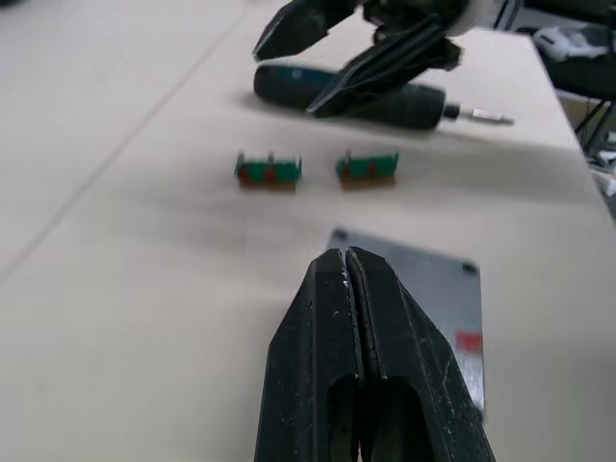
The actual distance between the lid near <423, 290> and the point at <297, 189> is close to 142 mm.
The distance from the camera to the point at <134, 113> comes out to 339 mm.
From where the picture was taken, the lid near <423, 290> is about 168 mm away.
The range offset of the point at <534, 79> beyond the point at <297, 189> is 169 mm.
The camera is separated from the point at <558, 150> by 357 mm.
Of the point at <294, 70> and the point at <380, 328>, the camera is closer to the point at <380, 328>.
